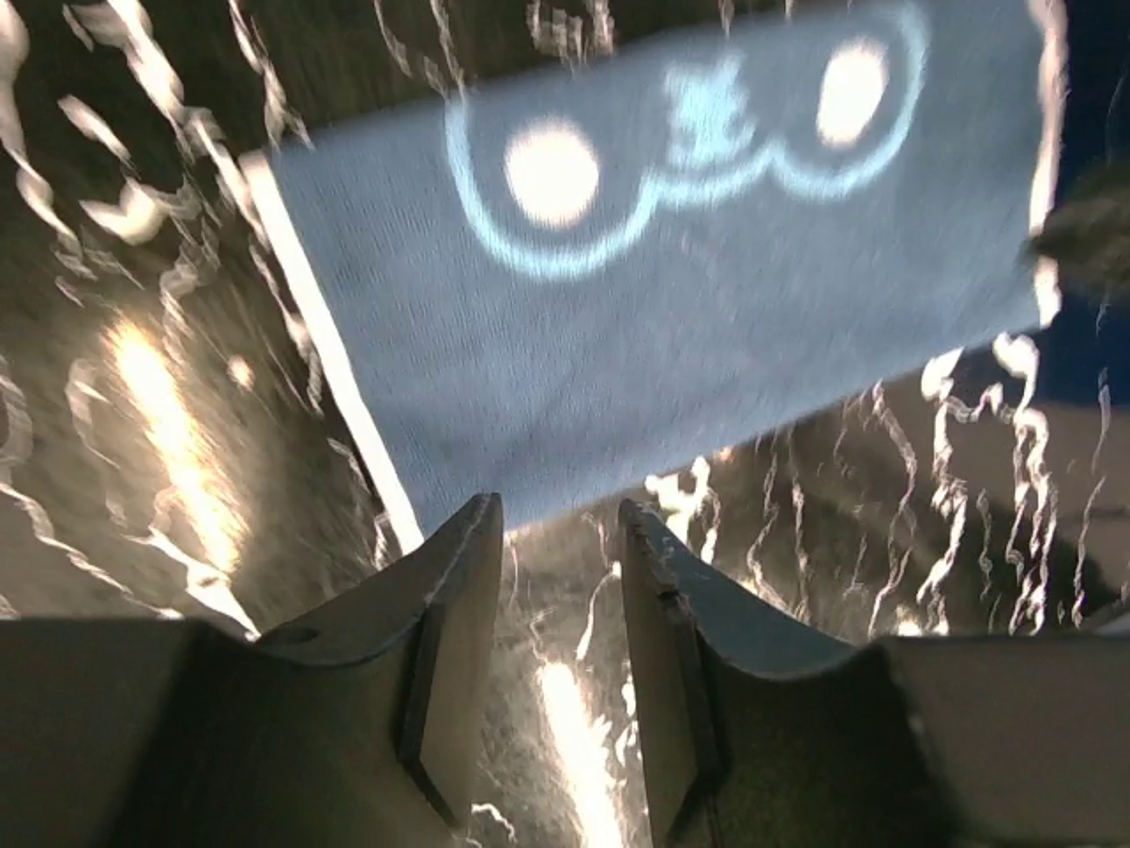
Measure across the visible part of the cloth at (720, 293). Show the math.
Real size ≈ 13.4 cm
Edges: (638, 45), (766, 430)
Apparent size = √((766 - 638)² + (430 - 45)²) = 406 px
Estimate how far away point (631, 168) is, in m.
0.198
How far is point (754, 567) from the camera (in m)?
0.284
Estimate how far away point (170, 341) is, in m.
0.187
